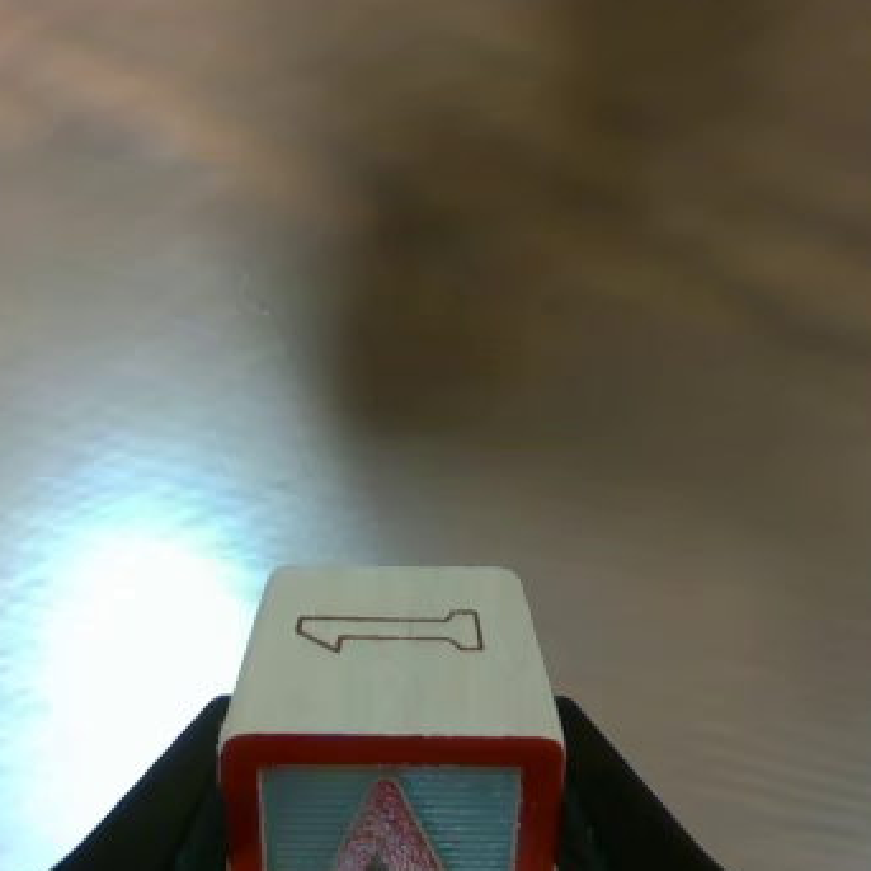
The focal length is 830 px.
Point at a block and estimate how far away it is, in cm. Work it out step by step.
Position in the image: (392, 740)
Edge pixels: (222, 735), (562, 735)
Span in pixels = 562 − 222 = 340 px
Actual span ≈ 3.0 cm
Distance = focal length × actual span ÷ span in pixels = 830 × 3.0 ÷ 340 = 7.3 cm
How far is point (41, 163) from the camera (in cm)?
14.5
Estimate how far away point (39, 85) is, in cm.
14.2
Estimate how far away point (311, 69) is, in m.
0.144
